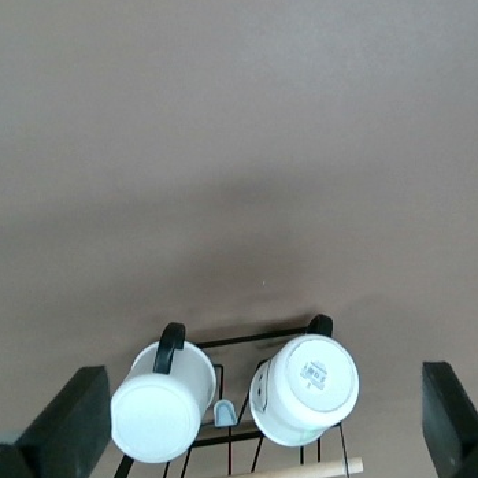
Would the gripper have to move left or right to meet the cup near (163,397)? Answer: For the cup near (163,397), it's left.
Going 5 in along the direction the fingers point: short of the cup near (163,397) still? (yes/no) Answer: yes
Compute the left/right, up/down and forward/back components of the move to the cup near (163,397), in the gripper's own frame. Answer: Shift 4.5 in to the left, 6.9 in down and 11.9 in forward.
